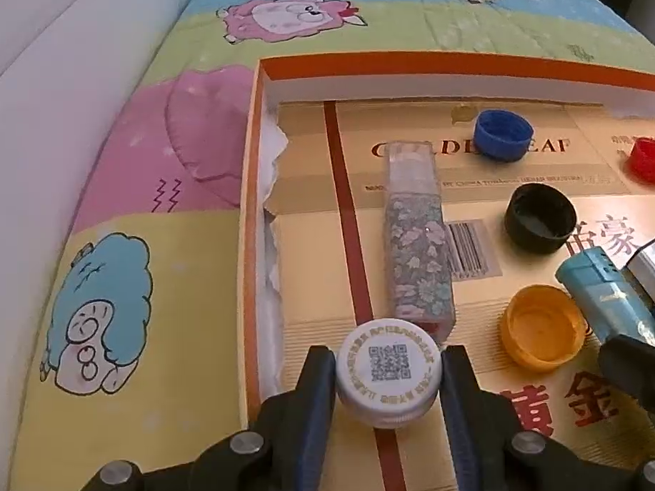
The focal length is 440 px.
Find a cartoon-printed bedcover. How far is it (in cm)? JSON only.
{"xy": [134, 377], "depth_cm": 13.1}
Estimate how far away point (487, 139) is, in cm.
20.8
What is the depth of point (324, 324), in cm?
15.0
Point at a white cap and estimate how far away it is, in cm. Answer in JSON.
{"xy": [388, 366], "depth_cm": 11.4}
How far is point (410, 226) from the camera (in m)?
0.152
